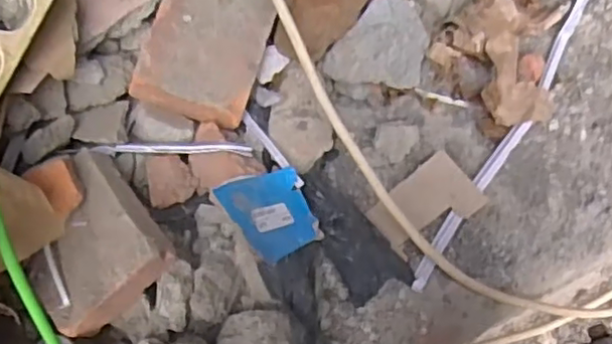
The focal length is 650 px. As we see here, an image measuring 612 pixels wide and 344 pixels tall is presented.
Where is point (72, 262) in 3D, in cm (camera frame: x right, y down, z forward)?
(-17.8, 6.9, 48.7)

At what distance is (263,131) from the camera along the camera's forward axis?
596 mm

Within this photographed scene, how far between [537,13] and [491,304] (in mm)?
297

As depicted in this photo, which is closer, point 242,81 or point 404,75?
point 242,81

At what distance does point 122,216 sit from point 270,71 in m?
0.21

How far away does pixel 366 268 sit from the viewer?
55.5 cm

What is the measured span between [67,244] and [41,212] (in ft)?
0.20

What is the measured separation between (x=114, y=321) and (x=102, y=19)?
0.812ft

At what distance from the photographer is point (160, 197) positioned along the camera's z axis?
538 millimetres

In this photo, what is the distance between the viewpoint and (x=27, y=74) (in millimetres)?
470

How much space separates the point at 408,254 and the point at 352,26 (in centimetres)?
21.1

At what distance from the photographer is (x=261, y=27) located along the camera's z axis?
1.935ft

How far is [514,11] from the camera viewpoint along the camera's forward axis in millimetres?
644

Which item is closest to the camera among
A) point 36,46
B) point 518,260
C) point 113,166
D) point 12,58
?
point 12,58

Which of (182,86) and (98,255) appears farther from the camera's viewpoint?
(182,86)

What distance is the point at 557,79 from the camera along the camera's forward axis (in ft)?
2.12

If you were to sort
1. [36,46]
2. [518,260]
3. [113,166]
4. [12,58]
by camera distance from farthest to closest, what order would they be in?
[518,260]
[113,166]
[36,46]
[12,58]

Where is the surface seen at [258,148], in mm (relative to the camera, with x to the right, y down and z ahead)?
(-44, -20, 598)

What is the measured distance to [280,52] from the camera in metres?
0.61

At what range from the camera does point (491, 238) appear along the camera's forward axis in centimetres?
59.2

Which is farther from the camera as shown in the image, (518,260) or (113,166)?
(518,260)

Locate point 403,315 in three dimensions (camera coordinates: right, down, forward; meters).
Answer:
(0.085, 0.127, 0.558)

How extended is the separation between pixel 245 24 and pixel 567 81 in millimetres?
321
